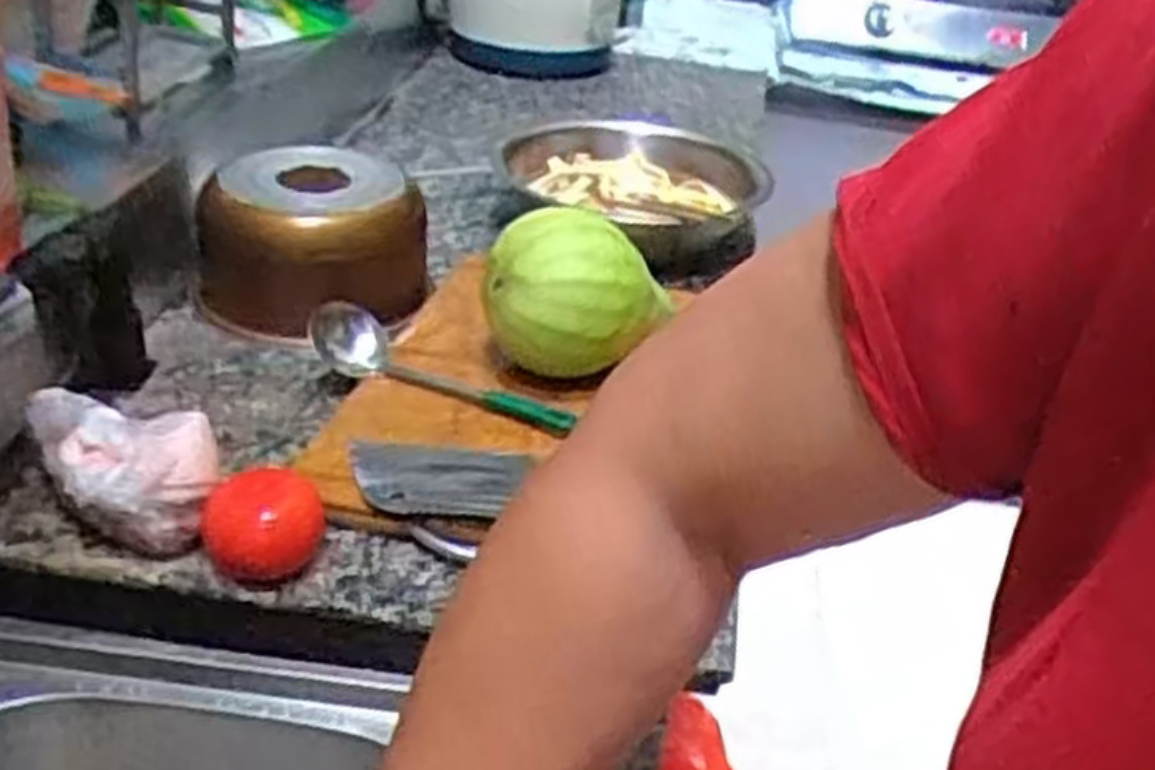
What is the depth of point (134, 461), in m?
0.684
